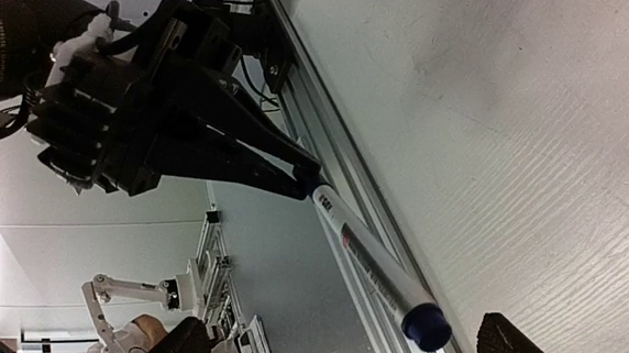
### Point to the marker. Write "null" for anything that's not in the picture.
column 368, row 261

